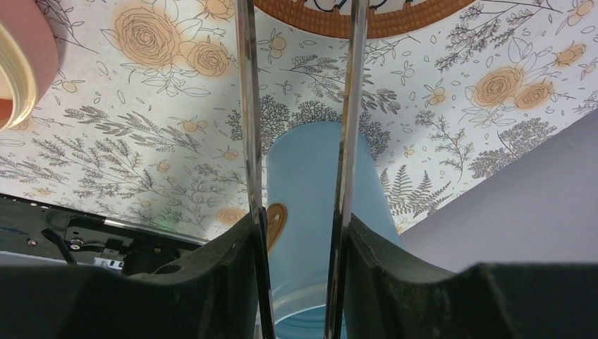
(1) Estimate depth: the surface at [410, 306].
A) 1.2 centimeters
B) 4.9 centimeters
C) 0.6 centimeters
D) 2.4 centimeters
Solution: B) 4.9 centimeters
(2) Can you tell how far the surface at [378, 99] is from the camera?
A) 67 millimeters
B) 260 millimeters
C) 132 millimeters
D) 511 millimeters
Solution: B) 260 millimeters
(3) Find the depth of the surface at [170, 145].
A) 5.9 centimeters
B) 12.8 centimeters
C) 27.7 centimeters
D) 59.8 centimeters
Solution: C) 27.7 centimeters
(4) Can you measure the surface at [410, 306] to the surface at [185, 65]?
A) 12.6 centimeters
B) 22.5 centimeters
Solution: B) 22.5 centimeters
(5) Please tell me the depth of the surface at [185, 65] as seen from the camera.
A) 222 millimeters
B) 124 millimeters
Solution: A) 222 millimeters
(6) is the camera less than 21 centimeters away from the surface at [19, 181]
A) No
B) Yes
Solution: A) No
